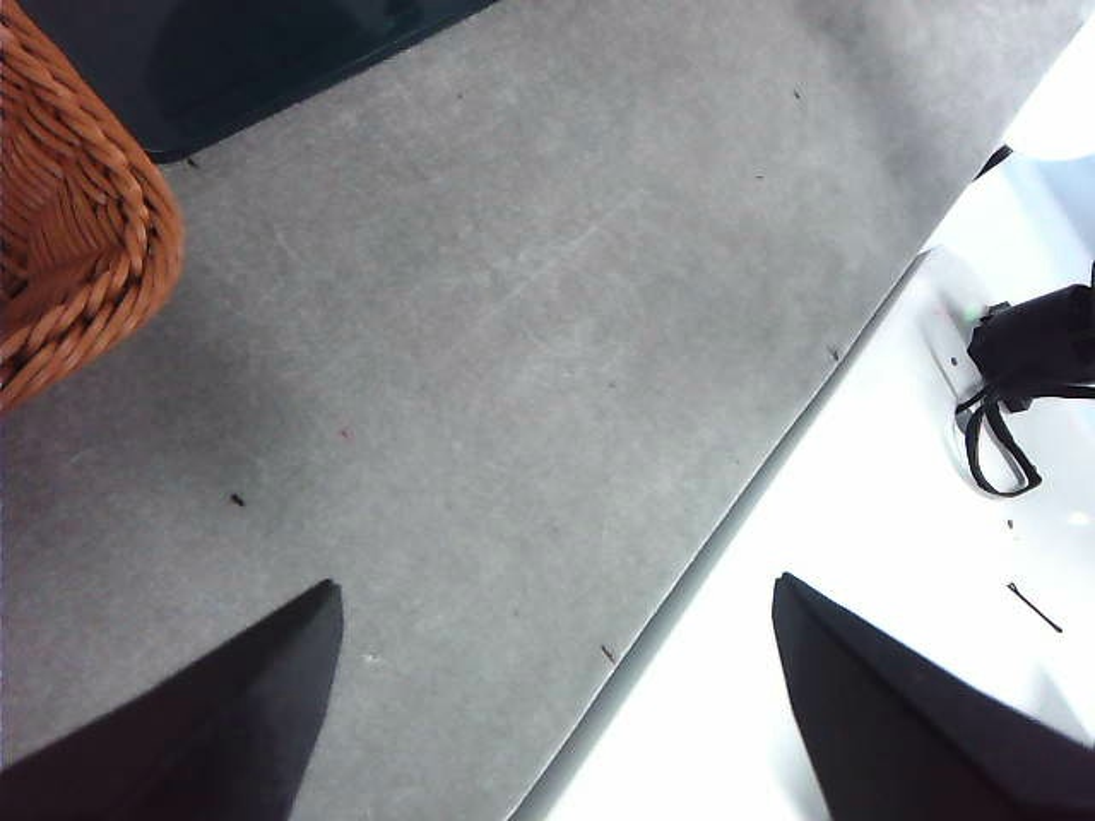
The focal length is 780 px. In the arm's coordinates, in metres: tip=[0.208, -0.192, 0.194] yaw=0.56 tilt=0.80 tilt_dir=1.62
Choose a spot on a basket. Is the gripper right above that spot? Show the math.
Basket: at (89, 212)
Going straight down, the gripper lands at: (338, 638)
Offset right in the image ≈ -0.089 m
Offset up in the image ≈ 0.111 m
Image right, in the arm's axes = (cos(yaw), sin(yaw)) = (cos(0.56), sin(0.56)) = (0.847, 0.531)
Image up, in the arm's axes = (-sin(yaw), cos(yaw)) = (-0.531, 0.847)
Move = offset right × image right + offset up × image up = -0.089 × (0.847, 0.531) + 0.111 × (-0.531, 0.847) = (-0.134, 0.047) m
Target = tip + move = (0.208, -0.192) + (-0.134, 0.047) = (0.074, -0.145) m
Distance to move = √((-0.134)² + 0.047²) = 0.142 m
Lined up (within 0.02 m)? 0.142 ≥ 0.02, so no
